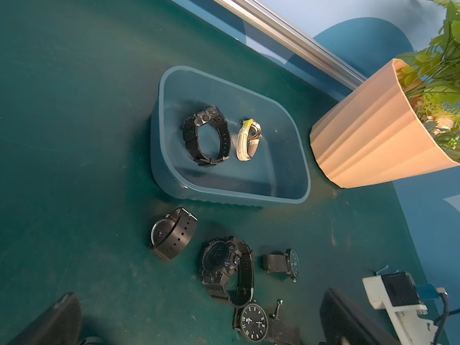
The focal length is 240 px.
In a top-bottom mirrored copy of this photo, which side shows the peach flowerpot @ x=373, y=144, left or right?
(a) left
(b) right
b
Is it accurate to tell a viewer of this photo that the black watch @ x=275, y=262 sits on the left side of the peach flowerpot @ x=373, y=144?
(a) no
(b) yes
b
